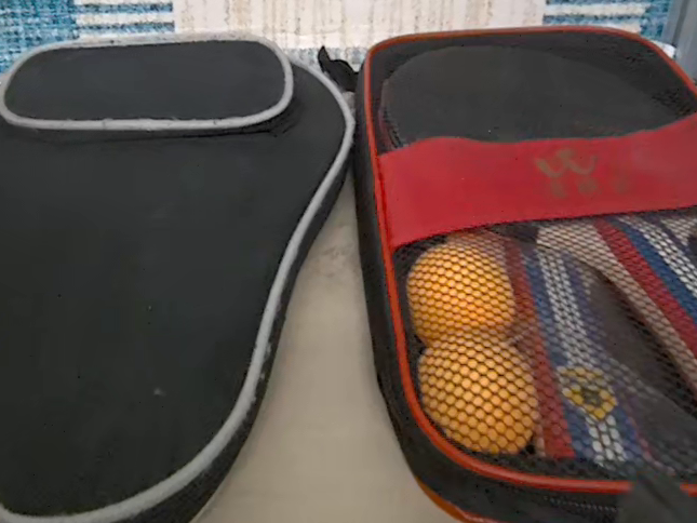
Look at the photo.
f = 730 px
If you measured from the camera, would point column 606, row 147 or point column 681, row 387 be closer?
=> Point column 681, row 387.
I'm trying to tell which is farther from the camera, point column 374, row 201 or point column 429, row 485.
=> Point column 374, row 201.
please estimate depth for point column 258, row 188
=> Approximately 32.0 cm.
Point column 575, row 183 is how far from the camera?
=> Approximately 33.1 cm.
